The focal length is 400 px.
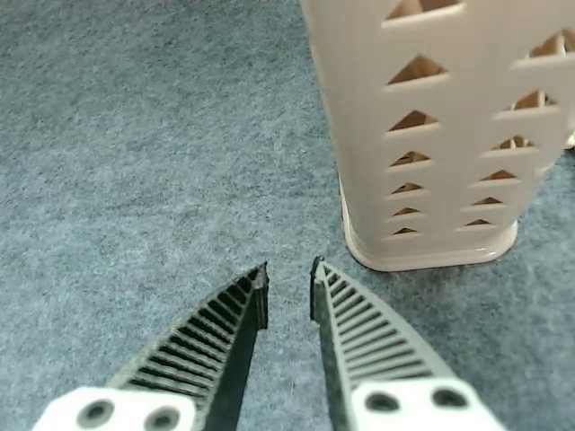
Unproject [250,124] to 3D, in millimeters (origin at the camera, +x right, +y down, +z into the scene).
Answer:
(-22, -55, 241)

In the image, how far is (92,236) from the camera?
0.23 meters

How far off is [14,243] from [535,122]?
0.863 ft

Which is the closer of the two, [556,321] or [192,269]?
[556,321]

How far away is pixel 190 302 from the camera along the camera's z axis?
19.5 centimetres

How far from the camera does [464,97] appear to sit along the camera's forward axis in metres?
0.09

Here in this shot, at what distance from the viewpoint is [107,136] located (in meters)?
0.26

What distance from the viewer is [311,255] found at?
192 mm

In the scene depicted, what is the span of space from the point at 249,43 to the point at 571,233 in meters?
0.22

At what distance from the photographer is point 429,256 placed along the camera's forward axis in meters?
0.17

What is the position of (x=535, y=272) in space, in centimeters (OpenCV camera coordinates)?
(10.2, 2.3, 16.6)

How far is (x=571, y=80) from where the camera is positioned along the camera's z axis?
0.09 meters

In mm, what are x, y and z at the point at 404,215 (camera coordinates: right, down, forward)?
(41, 0, 143)

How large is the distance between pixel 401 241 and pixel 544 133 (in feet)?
0.22

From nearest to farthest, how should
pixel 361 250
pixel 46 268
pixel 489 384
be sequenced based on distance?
1. pixel 489 384
2. pixel 361 250
3. pixel 46 268

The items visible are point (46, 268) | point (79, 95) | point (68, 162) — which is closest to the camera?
point (46, 268)

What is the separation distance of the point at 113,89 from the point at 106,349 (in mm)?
183

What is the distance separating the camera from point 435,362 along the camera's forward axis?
7.9cm

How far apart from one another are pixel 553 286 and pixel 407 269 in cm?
5.6

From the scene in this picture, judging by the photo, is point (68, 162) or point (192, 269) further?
point (68, 162)

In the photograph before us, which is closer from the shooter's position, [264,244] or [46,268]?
[264,244]

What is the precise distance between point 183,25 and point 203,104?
0.289 feet

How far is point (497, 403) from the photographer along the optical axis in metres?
0.15
